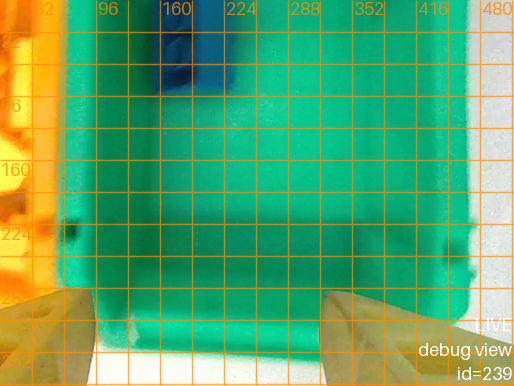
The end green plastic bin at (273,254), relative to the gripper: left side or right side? right
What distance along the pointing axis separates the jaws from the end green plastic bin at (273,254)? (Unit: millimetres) 95 millimetres
